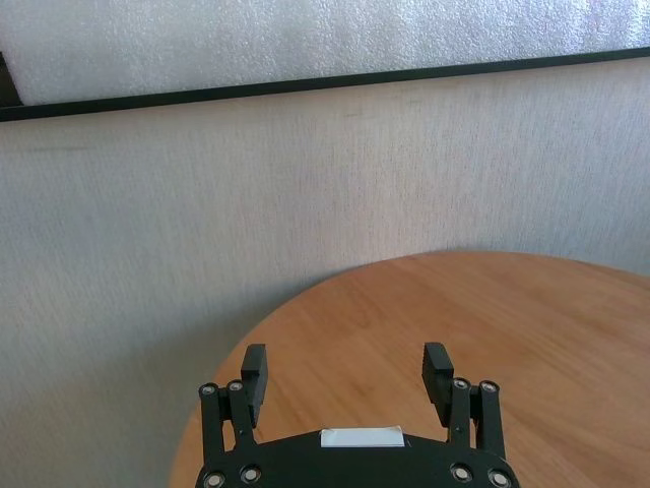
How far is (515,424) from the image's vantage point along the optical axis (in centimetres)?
31.9

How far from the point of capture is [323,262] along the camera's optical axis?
0.542m

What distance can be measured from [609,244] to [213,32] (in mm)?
697

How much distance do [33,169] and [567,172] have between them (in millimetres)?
679

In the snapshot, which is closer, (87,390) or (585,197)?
(87,390)

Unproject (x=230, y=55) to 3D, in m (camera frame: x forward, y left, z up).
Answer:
(0.387, 0.088, 0.188)

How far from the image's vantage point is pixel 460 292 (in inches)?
19.04

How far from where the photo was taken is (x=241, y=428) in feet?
0.413

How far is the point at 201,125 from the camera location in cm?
42.5

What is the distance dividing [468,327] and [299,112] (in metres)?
0.300

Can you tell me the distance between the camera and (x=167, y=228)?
0.465 meters

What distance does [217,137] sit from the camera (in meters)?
0.435

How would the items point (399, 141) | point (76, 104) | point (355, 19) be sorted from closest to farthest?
1. point (76, 104)
2. point (355, 19)
3. point (399, 141)

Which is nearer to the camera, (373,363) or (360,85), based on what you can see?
(373,363)

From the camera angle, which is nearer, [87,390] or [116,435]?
[87,390]

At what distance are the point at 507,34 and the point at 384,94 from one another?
0.500ft

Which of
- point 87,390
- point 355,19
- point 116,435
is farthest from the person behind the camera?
point 116,435

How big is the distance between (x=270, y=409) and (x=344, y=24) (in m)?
0.378

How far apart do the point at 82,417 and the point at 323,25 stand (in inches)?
23.06

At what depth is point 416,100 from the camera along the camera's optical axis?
47.5 cm

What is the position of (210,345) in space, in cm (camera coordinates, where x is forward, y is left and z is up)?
(55.1, 15.2, -13.4)

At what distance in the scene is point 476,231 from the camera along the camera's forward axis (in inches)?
23.09

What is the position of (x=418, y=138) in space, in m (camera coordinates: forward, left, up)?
(0.498, -0.124, 0.137)
